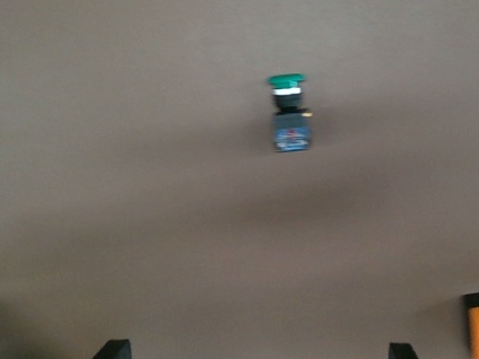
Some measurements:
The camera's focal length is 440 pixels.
The green-capped button @ (288, 113) closer than 7.7 inches to the fingertips?
Answer: no
